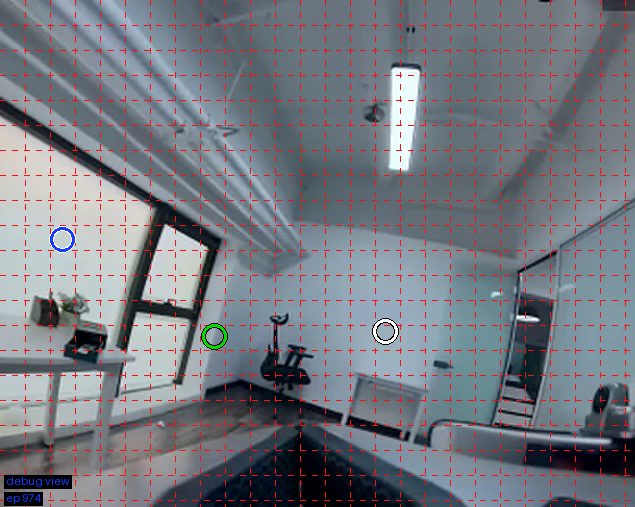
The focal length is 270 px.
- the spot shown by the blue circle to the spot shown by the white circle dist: 3.28 meters
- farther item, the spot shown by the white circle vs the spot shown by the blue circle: The spot shown by the white circle
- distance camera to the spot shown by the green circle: 2.66 meters
